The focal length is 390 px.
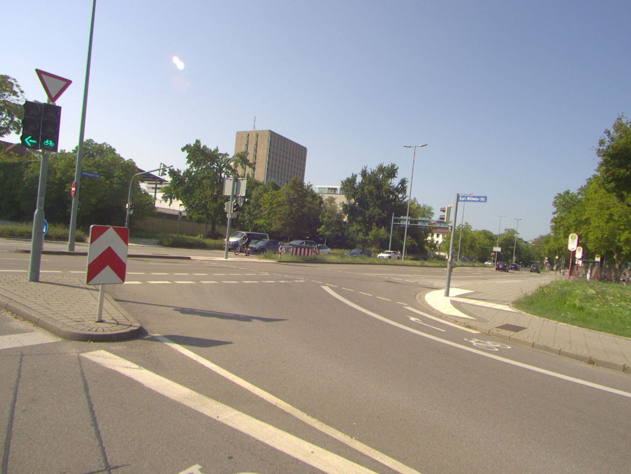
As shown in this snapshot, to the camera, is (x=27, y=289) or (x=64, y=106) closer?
(x=27, y=289)

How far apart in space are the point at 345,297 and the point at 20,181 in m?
35.4

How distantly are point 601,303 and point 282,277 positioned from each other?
449 inches

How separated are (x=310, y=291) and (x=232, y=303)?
3579 millimetres

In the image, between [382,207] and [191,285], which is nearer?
[191,285]

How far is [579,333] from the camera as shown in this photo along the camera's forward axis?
9.19 meters

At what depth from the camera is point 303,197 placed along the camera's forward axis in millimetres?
64755

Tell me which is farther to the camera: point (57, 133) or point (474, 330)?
point (474, 330)

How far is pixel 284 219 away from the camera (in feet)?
206

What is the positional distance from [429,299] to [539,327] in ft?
11.9

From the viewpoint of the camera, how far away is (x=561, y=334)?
8.99 m

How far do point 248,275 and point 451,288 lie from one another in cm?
833

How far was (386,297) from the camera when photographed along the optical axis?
12.3 metres

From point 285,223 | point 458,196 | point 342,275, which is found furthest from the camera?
point 285,223

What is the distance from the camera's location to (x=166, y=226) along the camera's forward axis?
55.1m

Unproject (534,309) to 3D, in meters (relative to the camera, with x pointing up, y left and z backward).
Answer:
(-2.13, -6.72, -11.75)

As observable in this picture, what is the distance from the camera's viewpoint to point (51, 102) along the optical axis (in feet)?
23.9

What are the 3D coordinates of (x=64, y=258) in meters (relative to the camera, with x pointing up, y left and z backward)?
(-0.74, 8.96, -14.13)

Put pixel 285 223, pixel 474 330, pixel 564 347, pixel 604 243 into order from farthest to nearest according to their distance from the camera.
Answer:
pixel 285 223 > pixel 604 243 > pixel 474 330 > pixel 564 347

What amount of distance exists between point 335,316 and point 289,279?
5.31 meters

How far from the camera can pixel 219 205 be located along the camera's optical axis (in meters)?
44.8

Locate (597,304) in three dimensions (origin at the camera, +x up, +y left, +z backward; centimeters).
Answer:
(-226, -981, -1322)

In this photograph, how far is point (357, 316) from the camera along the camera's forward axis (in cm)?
868
